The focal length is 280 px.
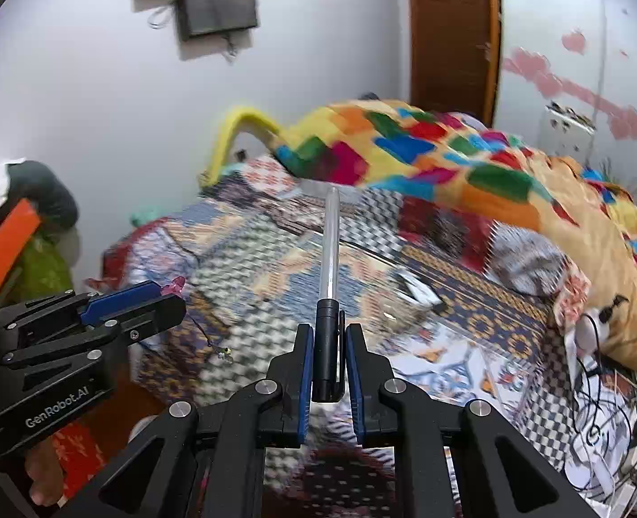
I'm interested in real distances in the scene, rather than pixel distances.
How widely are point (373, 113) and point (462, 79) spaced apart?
2.026 metres

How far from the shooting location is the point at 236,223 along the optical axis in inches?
21.92

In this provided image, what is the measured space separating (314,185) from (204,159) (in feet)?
2.626

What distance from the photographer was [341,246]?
0.497m

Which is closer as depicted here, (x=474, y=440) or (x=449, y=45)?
(x=474, y=440)

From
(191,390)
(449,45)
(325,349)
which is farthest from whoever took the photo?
(449,45)

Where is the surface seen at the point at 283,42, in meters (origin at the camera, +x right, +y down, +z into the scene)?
(-0.208, -1.246, 1.223)

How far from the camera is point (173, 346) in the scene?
402 millimetres

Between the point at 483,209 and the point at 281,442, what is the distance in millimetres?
547

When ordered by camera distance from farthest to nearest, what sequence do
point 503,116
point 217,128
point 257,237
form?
point 503,116 → point 217,128 → point 257,237

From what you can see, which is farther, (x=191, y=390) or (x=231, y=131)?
(x=231, y=131)

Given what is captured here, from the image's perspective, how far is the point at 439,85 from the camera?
2.139m

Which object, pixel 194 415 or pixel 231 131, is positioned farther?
pixel 231 131

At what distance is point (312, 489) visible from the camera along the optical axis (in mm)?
273

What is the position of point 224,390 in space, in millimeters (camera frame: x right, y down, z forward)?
(-136, 188, 351)

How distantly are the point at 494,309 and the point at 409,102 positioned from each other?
282.2 cm

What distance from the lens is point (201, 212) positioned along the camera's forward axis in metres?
0.592

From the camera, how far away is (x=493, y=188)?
0.477 metres

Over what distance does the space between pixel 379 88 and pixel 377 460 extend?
104.69 inches

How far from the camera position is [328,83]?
1657mm

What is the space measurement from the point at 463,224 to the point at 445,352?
0.280 metres

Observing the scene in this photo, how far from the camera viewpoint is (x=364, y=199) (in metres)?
0.633

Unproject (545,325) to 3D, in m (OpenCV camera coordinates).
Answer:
(0.367, 0.106, 0.326)
